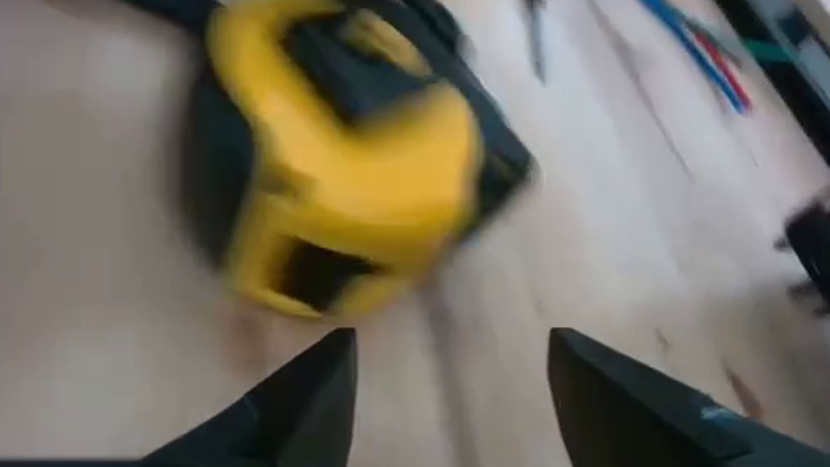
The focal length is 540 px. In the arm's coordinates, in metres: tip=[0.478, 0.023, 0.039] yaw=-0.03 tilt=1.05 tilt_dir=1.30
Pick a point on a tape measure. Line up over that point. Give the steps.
Tape measure: pixel (342, 165)
Spot straight below the gripper: (384, 415)
Offset right in the image ≈ -0.029 m
Offset up in the image ≈ 0.031 m
Image right, in the arm's axes = (cos(yaw), sin(yaw)) = (cos(-0.03), sin(-0.03)) = (1.000, -0.030)
Image up, in the arm's axes = (-sin(yaw), cos(yaw)) = (0.030, 1.000)
Move = offset right * image right + offset up * image up = -0.029 * (1.000, -0.030) + 0.031 * (0.030, 1.000) = (-0.028, 0.032) m
New position = tip + move = (0.478, 0.023) + (-0.028, 0.032) = (0.450, 0.055) m
Distance to move = sqrt((-0.028)^2 + 0.032^2) = 0.043 m
Lined up before moving (within 0.02 m)? 0.043 >= 0.02, so no
